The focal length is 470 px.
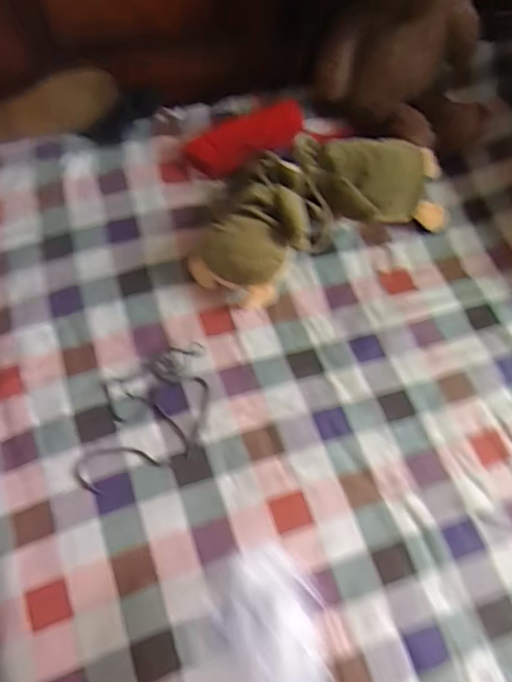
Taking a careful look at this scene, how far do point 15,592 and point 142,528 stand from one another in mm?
159

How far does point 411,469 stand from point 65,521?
1.521 feet

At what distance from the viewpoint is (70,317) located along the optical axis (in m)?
0.688

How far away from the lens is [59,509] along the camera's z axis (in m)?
0.604

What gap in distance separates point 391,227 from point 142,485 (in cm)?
55.2

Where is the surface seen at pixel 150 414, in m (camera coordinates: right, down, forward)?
(-0.145, 0.101, 0.653)

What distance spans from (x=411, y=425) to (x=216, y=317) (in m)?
0.327

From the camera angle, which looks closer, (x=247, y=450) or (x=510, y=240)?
(x=247, y=450)

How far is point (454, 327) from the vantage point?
737mm

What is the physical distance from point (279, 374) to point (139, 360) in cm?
20.2

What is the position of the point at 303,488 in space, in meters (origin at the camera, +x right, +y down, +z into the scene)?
(0.063, 0.197, 0.631)

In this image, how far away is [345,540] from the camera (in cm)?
60.5

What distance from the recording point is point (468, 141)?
87.3 centimetres

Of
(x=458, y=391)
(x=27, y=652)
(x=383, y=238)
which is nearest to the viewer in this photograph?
(x=27, y=652)

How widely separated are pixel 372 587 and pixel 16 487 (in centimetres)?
46.8

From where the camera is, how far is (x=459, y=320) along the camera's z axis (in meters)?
0.742

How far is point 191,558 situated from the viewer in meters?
0.589

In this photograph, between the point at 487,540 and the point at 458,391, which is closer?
the point at 487,540

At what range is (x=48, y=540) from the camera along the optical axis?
1.932 feet

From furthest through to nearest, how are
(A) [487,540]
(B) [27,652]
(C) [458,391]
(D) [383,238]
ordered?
1. (D) [383,238]
2. (C) [458,391]
3. (A) [487,540]
4. (B) [27,652]

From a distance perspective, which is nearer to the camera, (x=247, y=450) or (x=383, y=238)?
(x=247, y=450)

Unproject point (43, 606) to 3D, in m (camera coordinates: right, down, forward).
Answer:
(-0.253, 0.316, 0.562)

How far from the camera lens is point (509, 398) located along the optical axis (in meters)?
0.702
